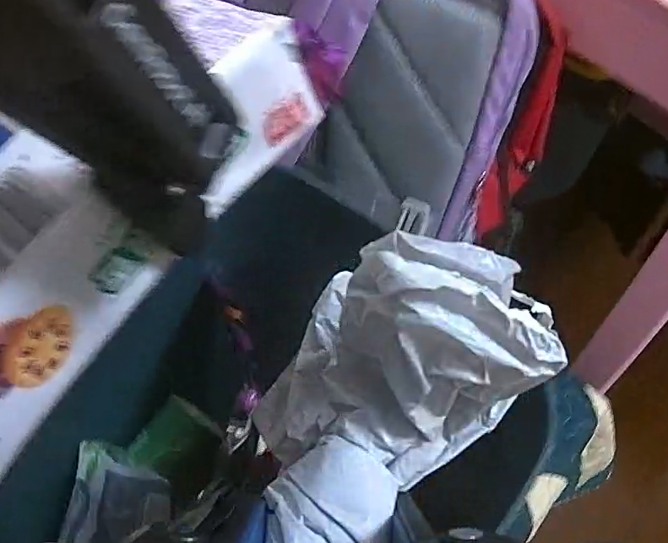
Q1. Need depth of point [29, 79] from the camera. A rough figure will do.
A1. Maybe 10 cm.

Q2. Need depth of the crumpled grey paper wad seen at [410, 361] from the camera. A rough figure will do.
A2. Maybe 13 cm.

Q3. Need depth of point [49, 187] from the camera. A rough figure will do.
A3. Maybe 16 cm.

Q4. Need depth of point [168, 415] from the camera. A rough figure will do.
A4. Maybe 40 cm.

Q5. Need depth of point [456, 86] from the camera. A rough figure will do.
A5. Maybe 36 cm.

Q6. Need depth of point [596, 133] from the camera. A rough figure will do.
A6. Maybe 94 cm.

